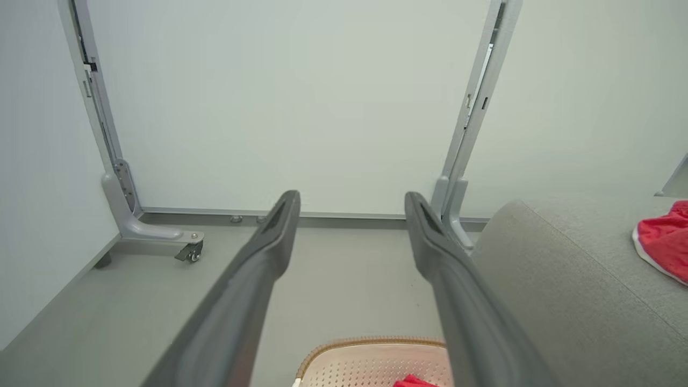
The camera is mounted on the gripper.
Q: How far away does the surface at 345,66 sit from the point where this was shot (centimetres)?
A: 67.2 cm
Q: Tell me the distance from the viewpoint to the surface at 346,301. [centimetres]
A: 67.7 cm
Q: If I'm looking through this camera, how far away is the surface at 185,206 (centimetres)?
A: 80.8 cm
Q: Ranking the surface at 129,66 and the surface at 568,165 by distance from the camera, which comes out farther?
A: the surface at 568,165
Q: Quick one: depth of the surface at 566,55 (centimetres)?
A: 71.2 cm
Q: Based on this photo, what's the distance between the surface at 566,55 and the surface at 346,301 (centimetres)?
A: 90.4 cm
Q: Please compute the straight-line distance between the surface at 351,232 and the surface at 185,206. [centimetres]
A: 53.9 cm
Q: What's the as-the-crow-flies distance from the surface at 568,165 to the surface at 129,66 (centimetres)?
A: 133.2 cm
